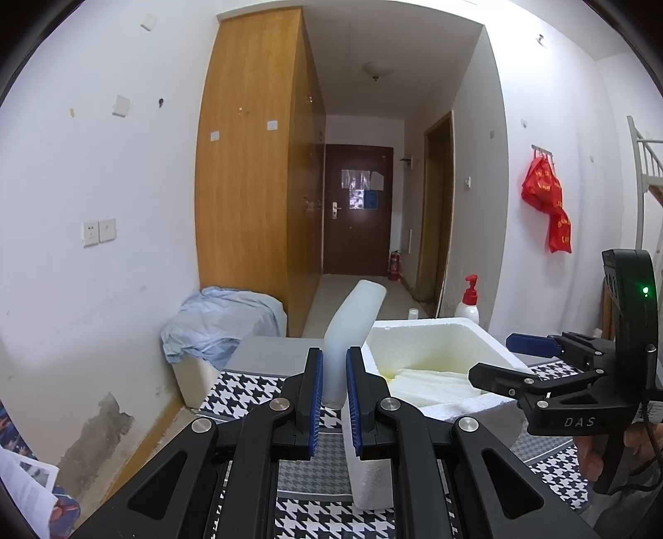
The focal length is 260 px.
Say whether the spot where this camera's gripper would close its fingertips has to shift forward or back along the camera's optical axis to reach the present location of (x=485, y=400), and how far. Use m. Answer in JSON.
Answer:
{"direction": "forward", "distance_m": 0.036}

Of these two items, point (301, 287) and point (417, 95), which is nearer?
point (301, 287)

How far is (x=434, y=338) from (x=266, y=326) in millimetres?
1082

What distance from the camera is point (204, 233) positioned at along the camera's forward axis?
54.59 inches

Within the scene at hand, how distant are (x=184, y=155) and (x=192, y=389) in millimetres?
1284

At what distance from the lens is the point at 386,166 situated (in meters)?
3.518

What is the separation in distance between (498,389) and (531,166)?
1.630 meters

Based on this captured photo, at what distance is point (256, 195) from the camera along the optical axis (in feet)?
4.319

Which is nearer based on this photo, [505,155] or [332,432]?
[332,432]

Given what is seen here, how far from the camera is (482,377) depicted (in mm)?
150

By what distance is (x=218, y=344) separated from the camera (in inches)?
40.79

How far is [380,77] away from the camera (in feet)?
6.547

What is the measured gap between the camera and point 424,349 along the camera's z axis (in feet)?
1.032

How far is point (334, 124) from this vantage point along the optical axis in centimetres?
335.4

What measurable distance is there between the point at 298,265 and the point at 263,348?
134.0cm

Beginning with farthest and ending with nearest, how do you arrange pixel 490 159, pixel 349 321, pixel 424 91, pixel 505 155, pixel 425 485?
pixel 424 91 > pixel 490 159 > pixel 505 155 > pixel 349 321 > pixel 425 485

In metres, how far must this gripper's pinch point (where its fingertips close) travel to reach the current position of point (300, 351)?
0.428

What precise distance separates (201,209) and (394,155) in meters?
3.145

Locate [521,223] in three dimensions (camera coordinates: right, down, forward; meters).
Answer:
(1.124, -0.386, 1.185)

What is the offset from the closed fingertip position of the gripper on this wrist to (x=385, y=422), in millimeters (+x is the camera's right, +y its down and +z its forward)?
(16, 7, -61)

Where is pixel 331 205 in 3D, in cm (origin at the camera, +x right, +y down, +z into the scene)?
(-2.9, -125.5, 373.3)

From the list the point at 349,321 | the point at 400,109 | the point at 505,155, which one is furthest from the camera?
the point at 400,109

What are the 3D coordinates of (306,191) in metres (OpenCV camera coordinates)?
(-0.232, -0.811, 2.031)

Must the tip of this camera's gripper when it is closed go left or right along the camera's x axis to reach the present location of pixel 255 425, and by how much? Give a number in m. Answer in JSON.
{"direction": "left", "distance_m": 0.022}

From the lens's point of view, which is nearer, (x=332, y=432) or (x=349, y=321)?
(x=349, y=321)

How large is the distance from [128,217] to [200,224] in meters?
0.588

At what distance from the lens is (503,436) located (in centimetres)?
17.6
